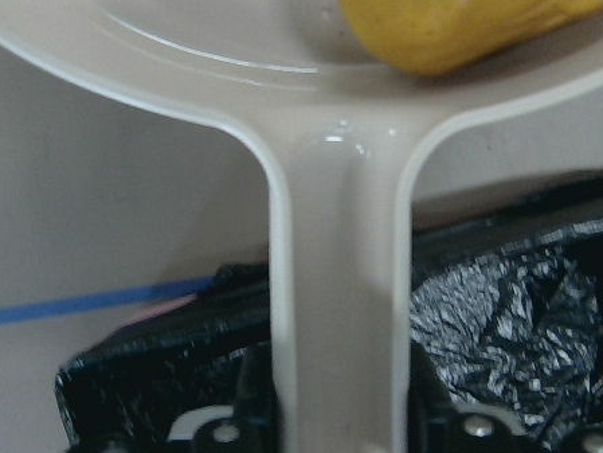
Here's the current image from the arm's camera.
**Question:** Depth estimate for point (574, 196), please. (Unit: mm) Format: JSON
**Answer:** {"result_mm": 340}

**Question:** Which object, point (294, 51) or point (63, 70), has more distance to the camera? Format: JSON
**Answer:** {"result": "point (294, 51)"}

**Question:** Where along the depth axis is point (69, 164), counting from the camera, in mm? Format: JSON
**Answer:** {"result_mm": 351}

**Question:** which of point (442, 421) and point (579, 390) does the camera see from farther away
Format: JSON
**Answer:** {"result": "point (579, 390)"}

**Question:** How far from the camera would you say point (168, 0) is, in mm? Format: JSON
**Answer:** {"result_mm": 176}

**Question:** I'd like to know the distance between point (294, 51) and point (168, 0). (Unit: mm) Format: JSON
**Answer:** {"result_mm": 38}

